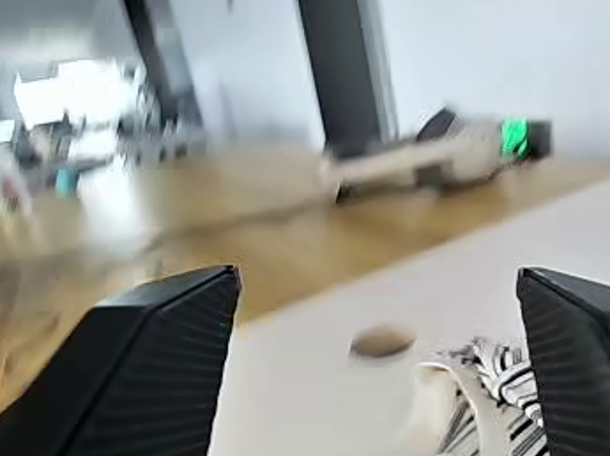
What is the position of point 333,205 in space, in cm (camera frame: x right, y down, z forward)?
(4.4, -3.3, 81.7)

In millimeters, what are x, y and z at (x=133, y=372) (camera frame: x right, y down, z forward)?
(-21, 18, 70)

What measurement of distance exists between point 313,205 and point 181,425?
0.761 meters

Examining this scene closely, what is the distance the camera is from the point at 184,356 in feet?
0.272

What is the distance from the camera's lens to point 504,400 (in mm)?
274

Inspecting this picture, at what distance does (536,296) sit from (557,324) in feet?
0.036

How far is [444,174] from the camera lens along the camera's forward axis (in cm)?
77.0

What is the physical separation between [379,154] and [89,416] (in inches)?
30.18

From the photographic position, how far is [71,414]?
0.203 ft

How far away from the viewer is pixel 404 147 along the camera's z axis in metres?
0.791

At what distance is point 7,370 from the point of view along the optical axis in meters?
0.500

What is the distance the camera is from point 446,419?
0.273 metres

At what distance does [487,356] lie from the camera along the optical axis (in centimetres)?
32.4

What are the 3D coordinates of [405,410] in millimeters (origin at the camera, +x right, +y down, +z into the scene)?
(57, 105, 296)

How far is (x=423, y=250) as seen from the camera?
0.550 metres
